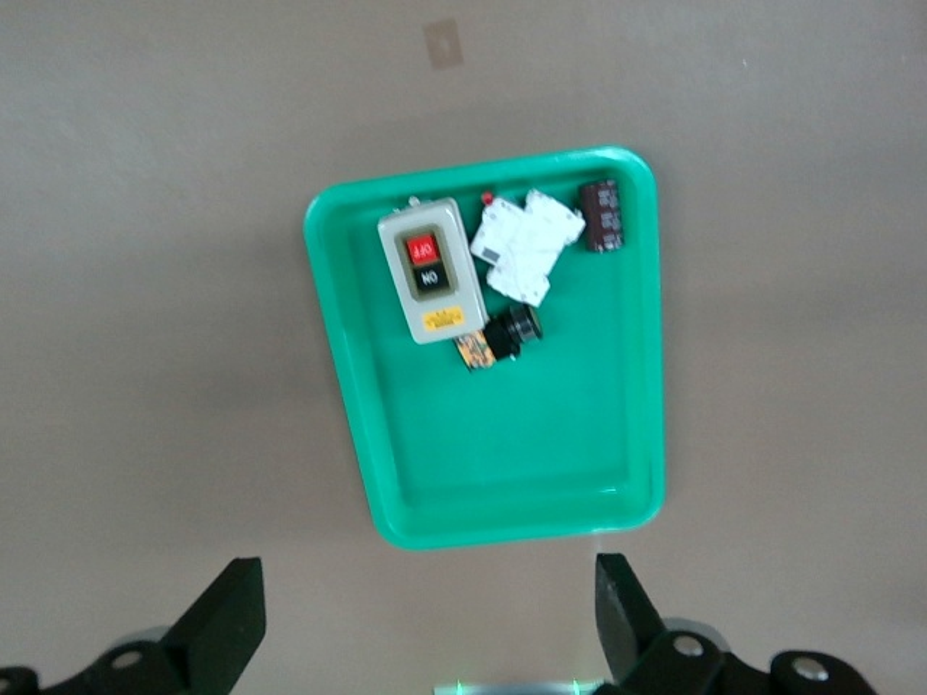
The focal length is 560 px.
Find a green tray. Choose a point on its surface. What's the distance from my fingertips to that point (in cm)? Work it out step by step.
Where the fingertips would meet: pixel (432, 566), depth ≈ 16.4 cm
Green tray: pixel (539, 445), depth ≈ 51.3 cm
Ahead = object depth − fingertip depth = 51.3 − 16.4 = 34.9 cm
Right of the fingertips ≈ 7.6 cm
Down from the fingertips ≈ 2.1 cm
Total distance = √(ahead² + right² + down²) = √(34.9² + 7.6² + 2.1²) = 35.8 cm
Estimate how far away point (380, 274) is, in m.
0.457
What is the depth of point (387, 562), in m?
0.566
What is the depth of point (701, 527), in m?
0.540
